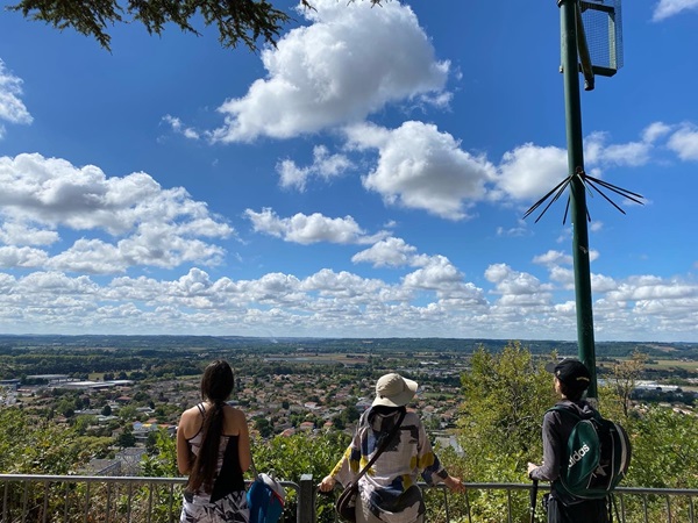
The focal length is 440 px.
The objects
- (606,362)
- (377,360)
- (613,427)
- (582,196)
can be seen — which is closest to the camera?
(613,427)

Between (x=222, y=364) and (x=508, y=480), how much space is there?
4.24 m

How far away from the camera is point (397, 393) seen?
2719 mm

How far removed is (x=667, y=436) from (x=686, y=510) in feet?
27.0

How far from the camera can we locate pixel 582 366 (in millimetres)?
2531

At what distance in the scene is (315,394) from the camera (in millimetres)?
34656

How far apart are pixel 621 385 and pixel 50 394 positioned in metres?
40.5

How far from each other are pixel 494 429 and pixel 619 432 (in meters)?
25.9

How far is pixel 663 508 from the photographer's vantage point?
24.3 ft

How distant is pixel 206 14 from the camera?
4.07 m

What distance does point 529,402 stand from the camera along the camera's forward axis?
26.2m

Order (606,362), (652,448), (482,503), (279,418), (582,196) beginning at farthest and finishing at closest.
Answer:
(606,362) → (279,418) → (652,448) → (482,503) → (582,196)

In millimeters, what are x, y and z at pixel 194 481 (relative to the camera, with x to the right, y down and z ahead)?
(-923, 1319, 2621)

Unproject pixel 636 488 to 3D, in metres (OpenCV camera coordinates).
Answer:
(2.04, 1.61, 3.10)

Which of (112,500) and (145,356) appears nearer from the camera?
(112,500)

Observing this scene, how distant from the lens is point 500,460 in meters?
7.98

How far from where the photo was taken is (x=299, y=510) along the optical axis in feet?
10.4

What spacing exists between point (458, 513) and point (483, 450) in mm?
16517

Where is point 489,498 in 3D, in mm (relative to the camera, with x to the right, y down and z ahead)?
(1557, 2629, 4863)

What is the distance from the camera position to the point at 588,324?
9.16 ft

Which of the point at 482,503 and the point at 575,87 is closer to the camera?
the point at 575,87

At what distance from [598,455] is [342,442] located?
4.77 m

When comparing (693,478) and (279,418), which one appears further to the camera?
(279,418)
